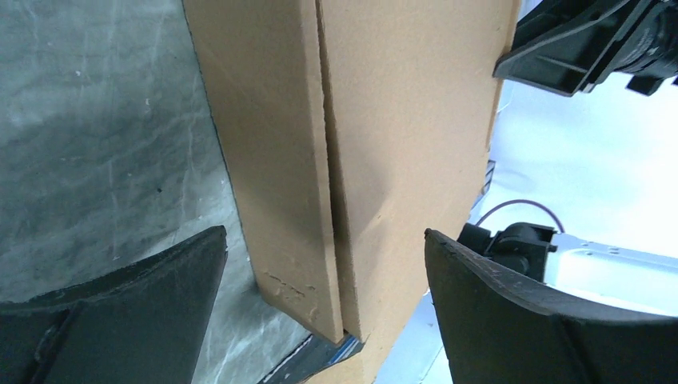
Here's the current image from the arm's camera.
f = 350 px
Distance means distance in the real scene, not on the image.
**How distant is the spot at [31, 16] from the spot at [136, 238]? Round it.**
8 cm

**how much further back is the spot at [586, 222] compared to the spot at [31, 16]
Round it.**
58 cm

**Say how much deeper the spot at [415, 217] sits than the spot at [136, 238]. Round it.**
7 cm

